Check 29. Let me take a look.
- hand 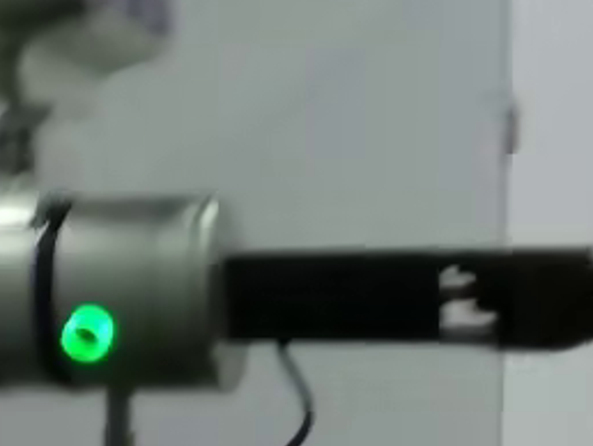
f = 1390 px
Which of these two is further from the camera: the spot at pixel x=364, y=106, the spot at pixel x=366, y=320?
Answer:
The spot at pixel x=364, y=106.
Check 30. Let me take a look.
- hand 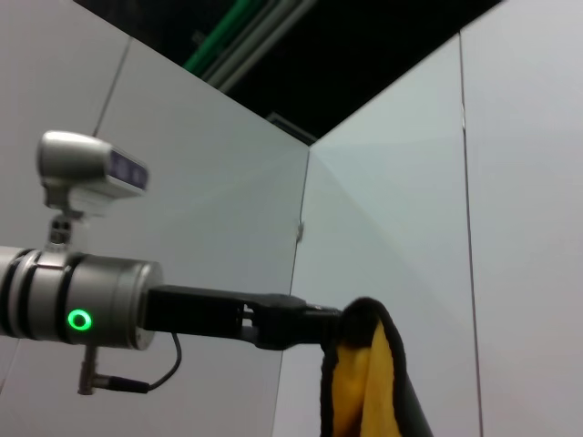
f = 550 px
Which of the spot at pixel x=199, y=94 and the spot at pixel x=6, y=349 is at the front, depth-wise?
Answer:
The spot at pixel x=6, y=349.
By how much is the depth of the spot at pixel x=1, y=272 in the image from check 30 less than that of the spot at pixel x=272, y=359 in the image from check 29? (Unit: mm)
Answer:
536 millimetres.
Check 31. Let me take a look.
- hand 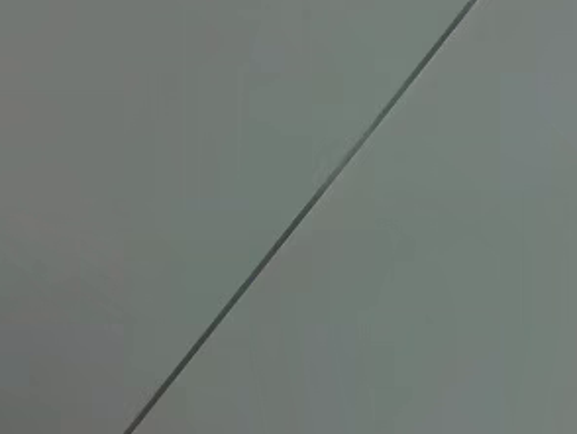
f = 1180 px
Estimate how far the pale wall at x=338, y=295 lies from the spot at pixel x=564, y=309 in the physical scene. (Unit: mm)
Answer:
147 millimetres.
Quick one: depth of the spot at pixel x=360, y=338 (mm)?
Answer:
703 millimetres.
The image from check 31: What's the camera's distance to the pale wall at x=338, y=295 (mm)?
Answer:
697 millimetres.
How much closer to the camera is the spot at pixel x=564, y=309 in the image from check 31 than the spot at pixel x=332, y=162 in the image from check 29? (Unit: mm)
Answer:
215 millimetres.
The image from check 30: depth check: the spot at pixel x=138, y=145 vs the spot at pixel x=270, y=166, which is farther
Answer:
The spot at pixel x=270, y=166.
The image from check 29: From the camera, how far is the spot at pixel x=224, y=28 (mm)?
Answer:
932 millimetres.
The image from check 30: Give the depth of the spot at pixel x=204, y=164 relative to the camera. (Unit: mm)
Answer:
930 millimetres.
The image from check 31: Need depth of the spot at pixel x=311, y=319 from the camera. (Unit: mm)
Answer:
695 millimetres.
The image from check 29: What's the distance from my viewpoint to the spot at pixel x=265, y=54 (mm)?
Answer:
943 millimetres.
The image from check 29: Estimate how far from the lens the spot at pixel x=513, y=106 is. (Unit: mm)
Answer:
1039 millimetres.
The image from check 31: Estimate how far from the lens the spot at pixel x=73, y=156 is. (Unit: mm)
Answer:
656 millimetres.
